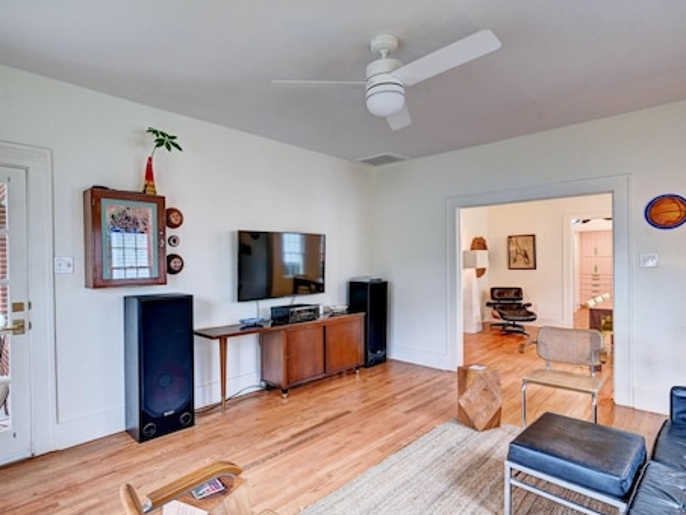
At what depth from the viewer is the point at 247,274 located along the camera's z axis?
13.2ft

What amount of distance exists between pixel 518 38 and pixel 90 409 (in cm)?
383

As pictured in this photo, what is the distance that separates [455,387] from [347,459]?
1898 mm

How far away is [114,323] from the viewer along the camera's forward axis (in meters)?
3.18

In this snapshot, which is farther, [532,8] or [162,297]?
[162,297]

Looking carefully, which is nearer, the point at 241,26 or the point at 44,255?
the point at 241,26

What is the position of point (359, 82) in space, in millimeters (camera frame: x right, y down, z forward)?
(100, -1127, 2730)

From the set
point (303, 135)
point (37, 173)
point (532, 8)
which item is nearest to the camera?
point (532, 8)

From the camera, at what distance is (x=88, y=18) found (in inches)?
86.4

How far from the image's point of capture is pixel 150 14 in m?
2.18

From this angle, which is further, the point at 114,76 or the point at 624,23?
the point at 114,76

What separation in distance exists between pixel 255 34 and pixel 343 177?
2943mm

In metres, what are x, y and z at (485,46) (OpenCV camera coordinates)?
(0.66, -0.98, 1.99)

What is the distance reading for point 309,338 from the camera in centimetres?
424

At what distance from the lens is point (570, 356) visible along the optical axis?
3474 millimetres

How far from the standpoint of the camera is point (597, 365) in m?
3.37

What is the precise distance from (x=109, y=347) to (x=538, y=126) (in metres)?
4.23

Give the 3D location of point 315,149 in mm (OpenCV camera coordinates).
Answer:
(-322, -1226, 4769)

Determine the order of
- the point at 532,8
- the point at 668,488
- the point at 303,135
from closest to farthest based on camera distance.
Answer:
the point at 668,488 < the point at 532,8 < the point at 303,135

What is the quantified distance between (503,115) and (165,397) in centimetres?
365

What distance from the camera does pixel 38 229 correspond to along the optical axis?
284cm

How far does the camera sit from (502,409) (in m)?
3.59

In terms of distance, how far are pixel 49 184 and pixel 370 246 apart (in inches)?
147
